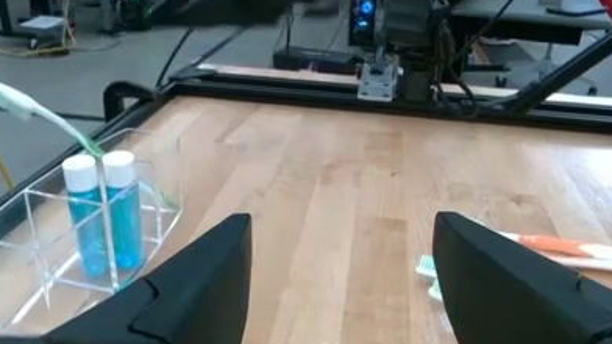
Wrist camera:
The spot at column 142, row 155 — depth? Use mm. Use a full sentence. Along the camera's viewing axis, the spot at column 142, row 155 is 583 mm out.
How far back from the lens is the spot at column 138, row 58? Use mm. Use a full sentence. The range from the camera to the spot at column 138, row 58 is 3787 mm.
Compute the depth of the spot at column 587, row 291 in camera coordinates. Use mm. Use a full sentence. From the lens, the spot at column 587, row 291 is about 71 mm away.
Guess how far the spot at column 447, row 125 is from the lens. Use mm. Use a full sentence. The picture puts the spot at column 447, row 125 at a depth of 692 mm.
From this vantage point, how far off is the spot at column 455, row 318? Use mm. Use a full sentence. Relative to the camera, the spot at column 455, row 318 sits at a depth of 97 mm.
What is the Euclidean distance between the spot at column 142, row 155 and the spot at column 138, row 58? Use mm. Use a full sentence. A straight line from the spot at column 142, row 155 to the spot at column 138, row 58 would be 3491 mm long.
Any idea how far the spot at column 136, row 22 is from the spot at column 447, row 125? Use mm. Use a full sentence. The distance of the spot at column 136, row 22 from the spot at column 447, row 125 is about 4367 mm.
